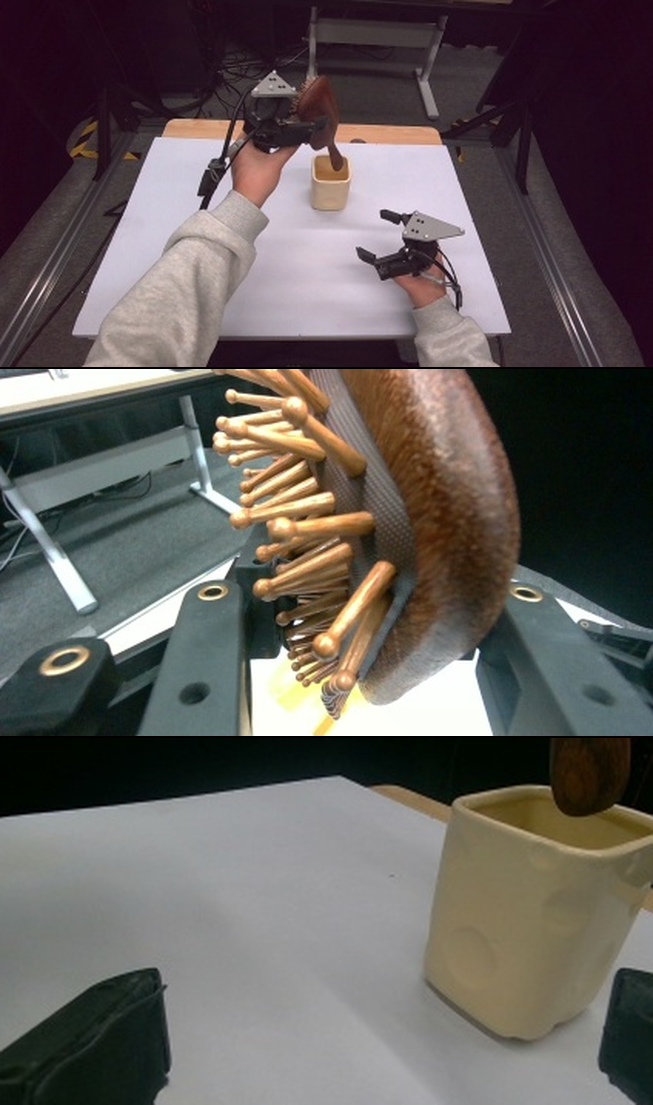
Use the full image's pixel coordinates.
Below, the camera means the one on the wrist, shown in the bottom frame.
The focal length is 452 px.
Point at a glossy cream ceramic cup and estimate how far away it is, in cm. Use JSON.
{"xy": [537, 912], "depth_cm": 19.0}
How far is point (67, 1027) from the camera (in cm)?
6.4
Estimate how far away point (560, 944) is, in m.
0.195
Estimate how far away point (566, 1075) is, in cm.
22.3
